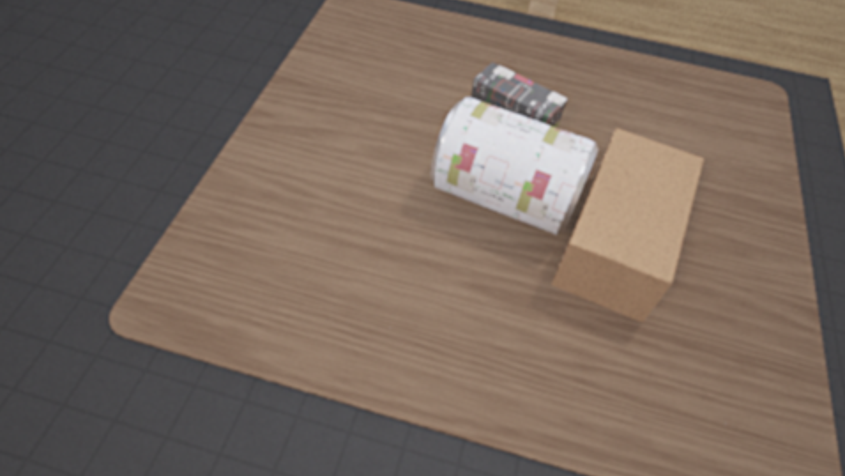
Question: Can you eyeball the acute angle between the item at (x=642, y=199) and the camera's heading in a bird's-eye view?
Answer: About 20°.

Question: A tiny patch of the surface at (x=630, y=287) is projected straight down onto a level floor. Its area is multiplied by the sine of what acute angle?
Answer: About 0°.

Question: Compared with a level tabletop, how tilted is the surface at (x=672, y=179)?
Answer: About 0°.

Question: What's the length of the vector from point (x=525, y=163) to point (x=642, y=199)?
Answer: About 3.5 inches.

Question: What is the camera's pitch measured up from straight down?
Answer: About 37°.

